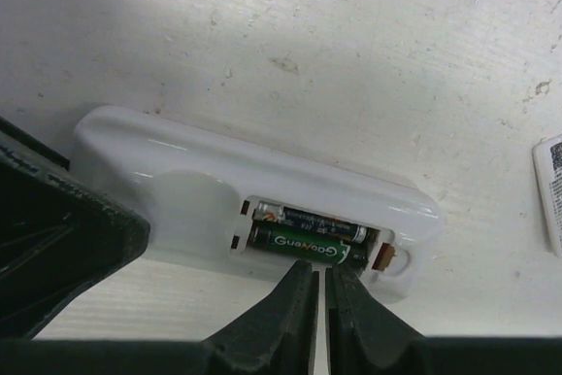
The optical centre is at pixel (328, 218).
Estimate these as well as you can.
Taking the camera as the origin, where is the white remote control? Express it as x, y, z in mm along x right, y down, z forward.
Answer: (-47, -9, 135)
